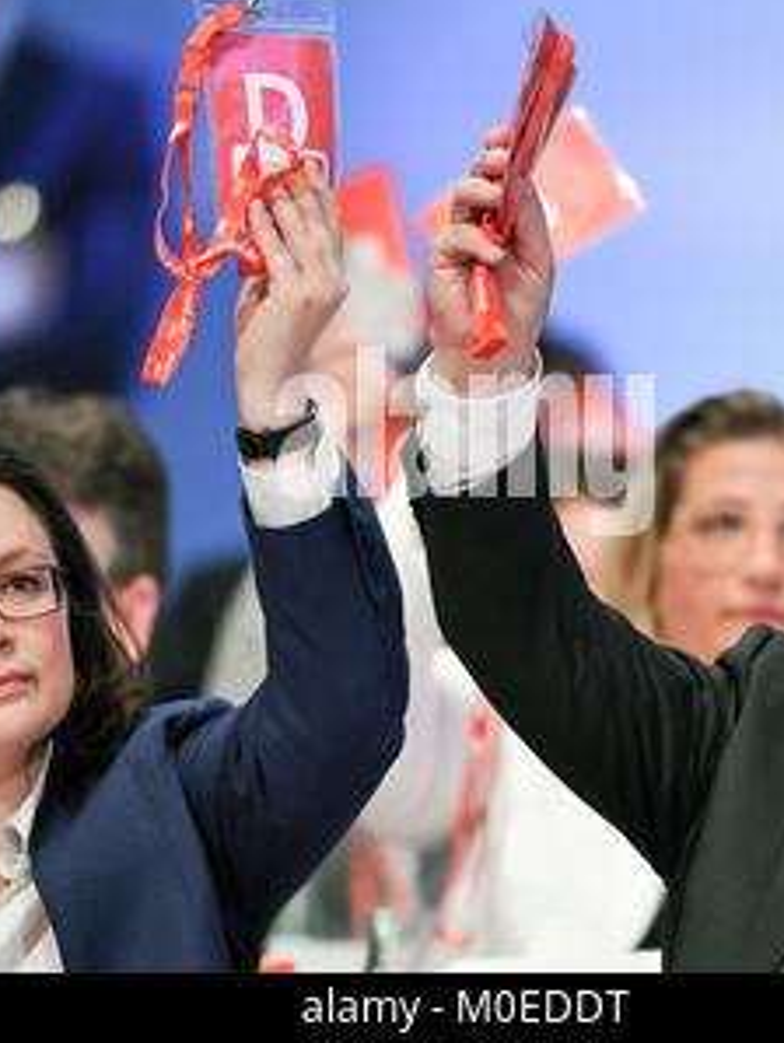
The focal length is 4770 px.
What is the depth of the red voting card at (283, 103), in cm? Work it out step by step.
Opposite edges: (225, 33), (225, 202)
Real size ≈ 17.9 cm
Size in the image = 202 − 33 = 169 px
Distance = focal length × real size / size in the image = 4770 × 17.9 / 169 = 505.2 cm
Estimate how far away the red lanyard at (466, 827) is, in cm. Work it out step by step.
Opposite edges: (492, 712), (450, 951)
Real size ≈ 36.5 cm
Size in the image = √((492 − 450)² + (951 − 712)²) = 243 px
Distance = focal length × real size / size in the image = 4770 × 36.5 / 243 = 716.5 cm
